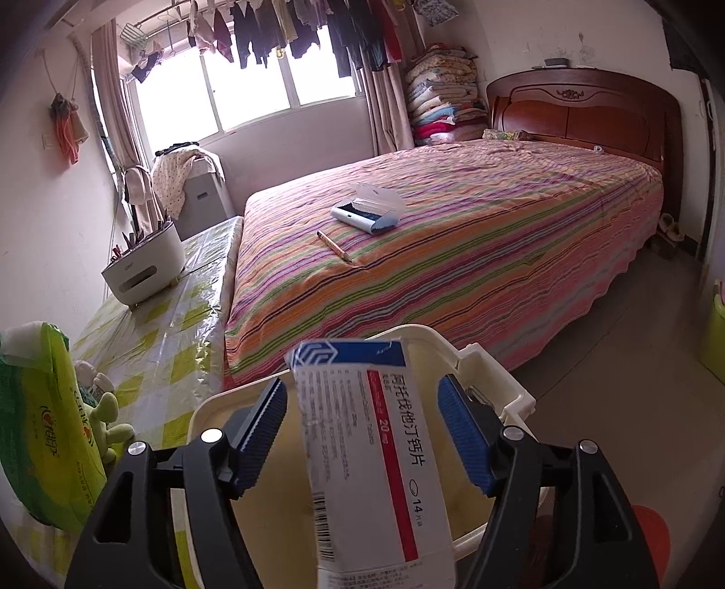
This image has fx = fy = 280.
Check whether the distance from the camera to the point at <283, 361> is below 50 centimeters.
yes
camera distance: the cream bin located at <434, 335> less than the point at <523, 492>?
no
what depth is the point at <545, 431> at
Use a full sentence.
The point at <545, 431> is at a depth of 0.496 meters.
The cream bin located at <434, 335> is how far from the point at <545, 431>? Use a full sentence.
Going straight from the point at <545, 431> to the cream bin located at <434, 335> covers 0.535 meters.
